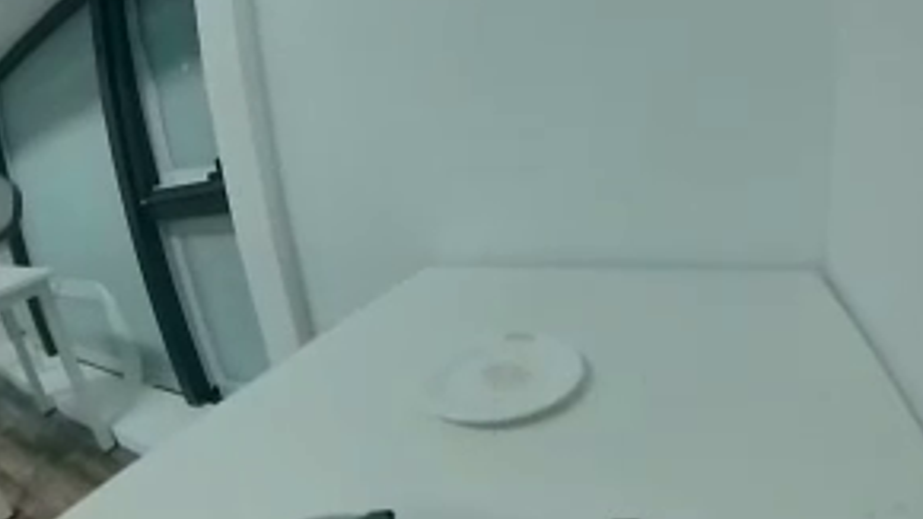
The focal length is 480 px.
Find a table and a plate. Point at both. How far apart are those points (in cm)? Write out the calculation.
Table: pixel (813, 393), depth ≈ 34.5 cm
Plate: pixel (514, 386), depth ≈ 41.1 cm
Offset in the image plane ≈ 24.2 cm
Depth offset = 41.1 - 34.5 = 6.6 cm
Straight-line distance = sqrt(offset in the image plane^2 + depth offset^2) = sqrt(24.2^2 + 6.6^2) = 25.1 cm
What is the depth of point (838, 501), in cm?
24.2
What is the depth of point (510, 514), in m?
0.282
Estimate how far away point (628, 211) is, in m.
0.661
